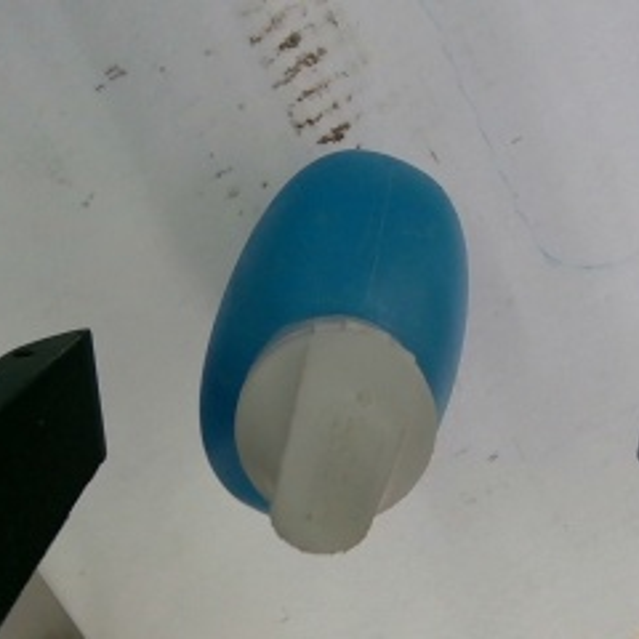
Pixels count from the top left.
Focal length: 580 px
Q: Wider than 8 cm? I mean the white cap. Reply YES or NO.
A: NO.
